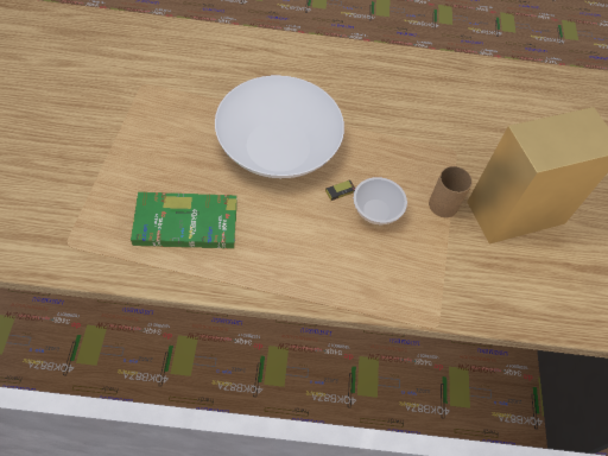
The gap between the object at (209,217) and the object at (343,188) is 166 millimeters.
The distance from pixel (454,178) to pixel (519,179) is 163 millimeters.
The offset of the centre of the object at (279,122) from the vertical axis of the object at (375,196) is 233 millimeters.
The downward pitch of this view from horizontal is 59°.
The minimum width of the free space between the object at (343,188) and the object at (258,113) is 43 millimeters.
